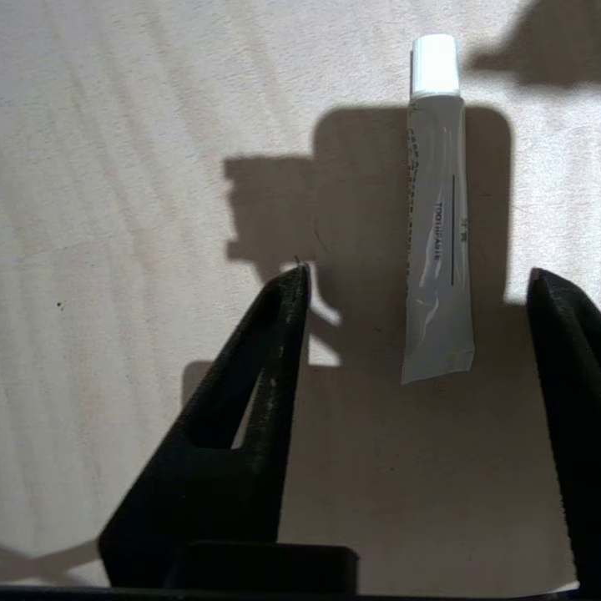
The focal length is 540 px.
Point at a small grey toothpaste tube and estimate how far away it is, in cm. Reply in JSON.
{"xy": [438, 226], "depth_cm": 12.1}
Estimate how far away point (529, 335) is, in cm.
12.8
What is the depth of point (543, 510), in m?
0.137
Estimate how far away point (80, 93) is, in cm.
12.6
